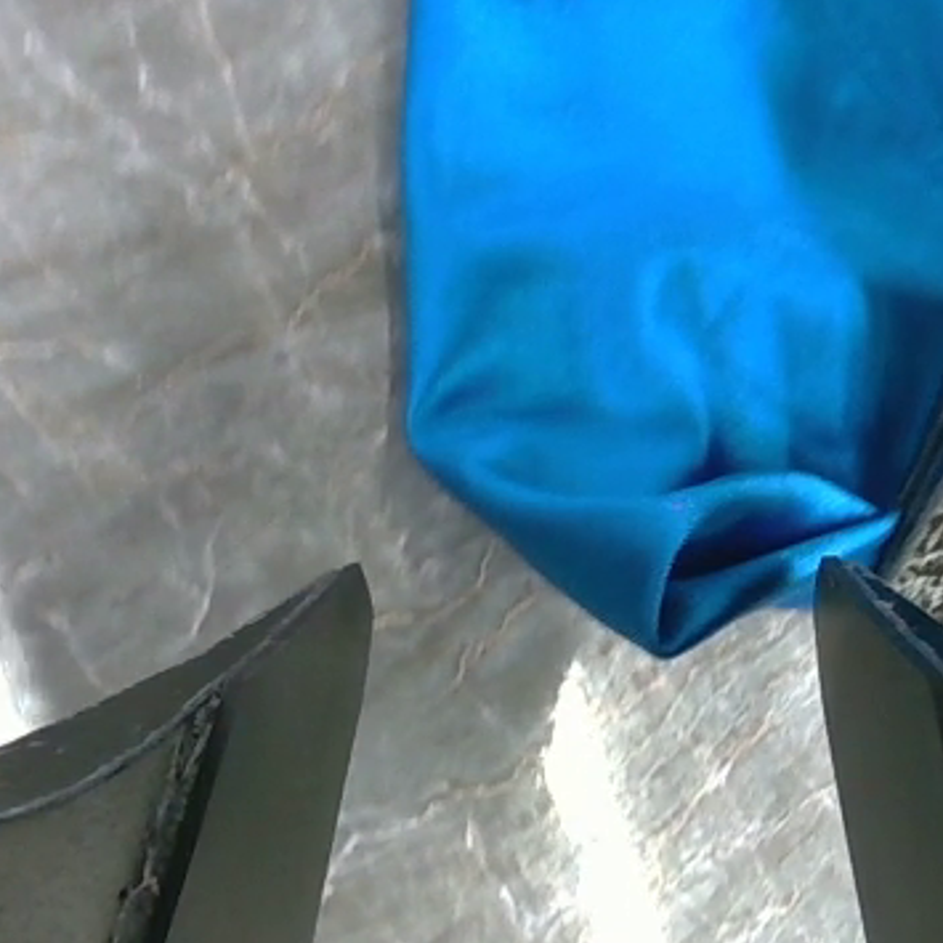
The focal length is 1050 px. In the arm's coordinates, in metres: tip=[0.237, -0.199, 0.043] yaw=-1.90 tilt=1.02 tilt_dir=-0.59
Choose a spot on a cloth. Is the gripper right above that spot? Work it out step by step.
Cloth: pixel (707, 102)
Spot straight below the gripper: (536, 590)
Gap right in the picture ≈ 0.035 m
Gap up in the picture ≈ 0.090 m
Picture right, in the arm's axes = (cos(yaw), sin(yaw)) = (cos(-1.90), sin(-1.90)) = (-0.323, -0.946)
Picture up, in the arm's axes = (-sin(yaw), cos(yaw)) = (0.946, -0.323)
Move = gap right * picture right + gap up * picture up = 0.035 * (-0.323, -0.946) + 0.090 * (0.946, -0.323) = (0.074, -0.062) m
Goal = tip + move = (0.237, -0.199) + (0.074, -0.062) = (0.311, -0.261) m
Length of the move = sqrt(0.074^2 + (-0.062)^2) = 0.097 m
Lined up (within 0.02 m)? 0.097 >= 0.02, so no
